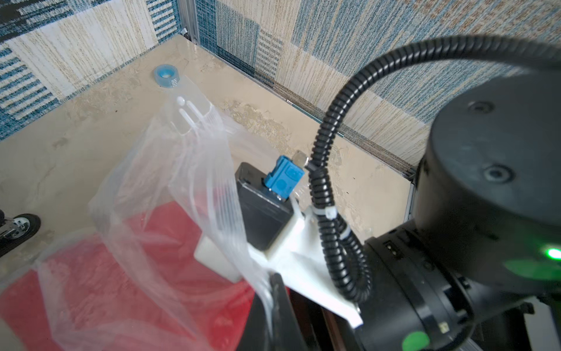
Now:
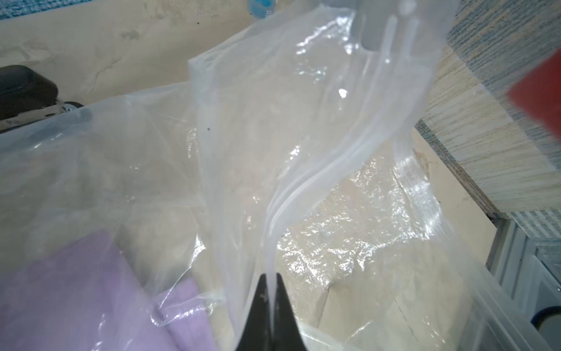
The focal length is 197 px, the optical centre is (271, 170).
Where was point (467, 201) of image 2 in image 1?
[380, 168]
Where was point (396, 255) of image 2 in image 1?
hidden
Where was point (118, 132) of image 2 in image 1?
[65, 223]
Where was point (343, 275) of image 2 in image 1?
hidden
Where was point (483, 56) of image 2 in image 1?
[342, 61]
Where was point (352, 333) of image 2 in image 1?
hidden
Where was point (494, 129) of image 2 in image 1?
[375, 107]
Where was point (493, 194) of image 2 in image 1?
[402, 155]
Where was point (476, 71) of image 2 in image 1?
[343, 71]
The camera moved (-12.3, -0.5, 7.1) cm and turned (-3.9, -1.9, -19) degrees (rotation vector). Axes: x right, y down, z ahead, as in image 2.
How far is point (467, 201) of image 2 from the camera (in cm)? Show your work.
Match in image 1: (380, 168)
Lens distortion: small
Corrected for the turn = (380, 168) rotated by (3.9, 1.9, 19) degrees = (385, 192)
Disparity in x = 385 - 467 = -82 px
Pixels from centre = 385 - 271 = 114 px
Depth = (focal length * move right - pixels from centre * move ahead) / disparity = (197 * (-12.3) - 114 * 7.1) / (-82) = (-2423.1 - 809.4) / (-82) = -3232.5 / (-82) = 39.4 cm
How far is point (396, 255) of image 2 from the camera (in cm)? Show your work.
Match in image 1: hidden, so can't triangulate
Depth by eye ~ 30.5 cm
